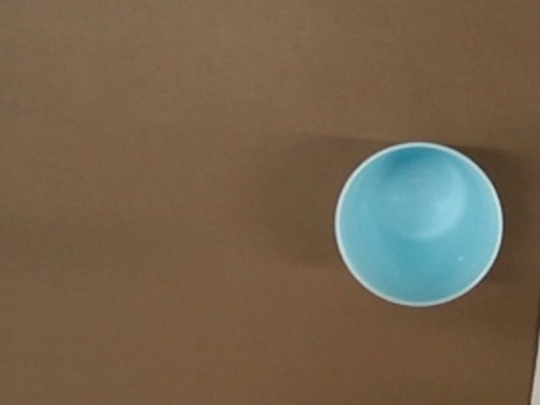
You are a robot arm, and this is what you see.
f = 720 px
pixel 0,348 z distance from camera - 46.3 cm
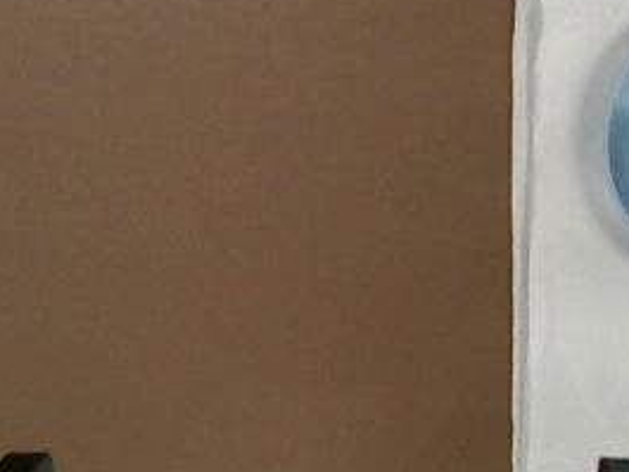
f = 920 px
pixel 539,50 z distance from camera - 59.1 cm
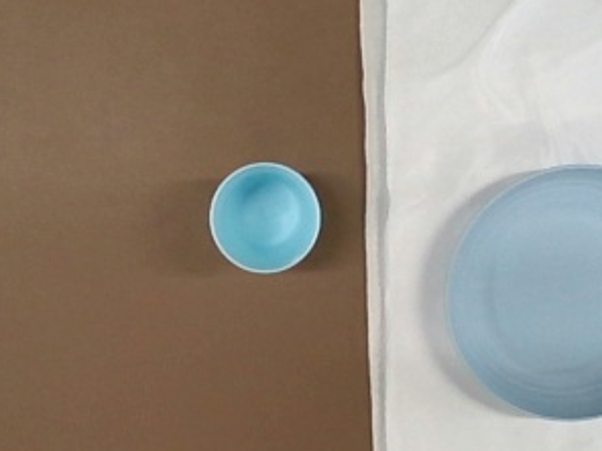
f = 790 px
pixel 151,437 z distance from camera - 63.3 cm
